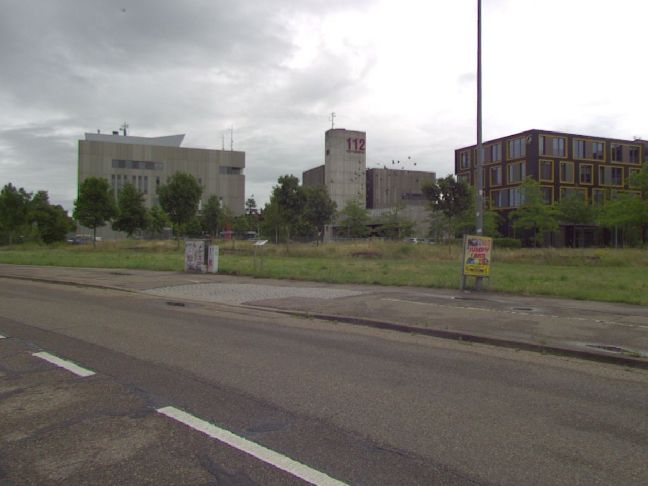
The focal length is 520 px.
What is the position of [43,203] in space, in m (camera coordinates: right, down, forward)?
(-35.39, -4.95, 68.08)

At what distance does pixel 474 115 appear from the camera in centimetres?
1180

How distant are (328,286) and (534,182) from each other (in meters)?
32.3

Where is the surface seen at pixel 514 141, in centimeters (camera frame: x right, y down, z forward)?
(2696, -1387, 7249)

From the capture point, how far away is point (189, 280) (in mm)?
17205

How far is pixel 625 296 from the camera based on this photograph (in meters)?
10.3

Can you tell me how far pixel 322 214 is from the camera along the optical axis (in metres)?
51.7

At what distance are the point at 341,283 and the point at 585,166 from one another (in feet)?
229

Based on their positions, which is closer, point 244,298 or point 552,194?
point 244,298

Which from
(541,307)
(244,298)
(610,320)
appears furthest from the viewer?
(244,298)

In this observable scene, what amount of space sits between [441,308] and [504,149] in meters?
70.7

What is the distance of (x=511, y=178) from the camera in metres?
72.9

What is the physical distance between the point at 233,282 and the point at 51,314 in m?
6.17

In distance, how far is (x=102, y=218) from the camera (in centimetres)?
4974

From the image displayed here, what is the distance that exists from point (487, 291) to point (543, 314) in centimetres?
361

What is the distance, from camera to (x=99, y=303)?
1211 centimetres

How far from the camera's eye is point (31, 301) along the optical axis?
1282 centimetres

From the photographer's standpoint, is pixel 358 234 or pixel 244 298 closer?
pixel 244 298

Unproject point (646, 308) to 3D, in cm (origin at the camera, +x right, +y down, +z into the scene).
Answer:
(542, 107, 863)

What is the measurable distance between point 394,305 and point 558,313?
9.42ft

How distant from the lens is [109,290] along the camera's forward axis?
14596 mm

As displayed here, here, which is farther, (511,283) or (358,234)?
(358,234)

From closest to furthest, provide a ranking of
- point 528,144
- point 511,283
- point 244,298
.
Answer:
1. point 244,298
2. point 511,283
3. point 528,144
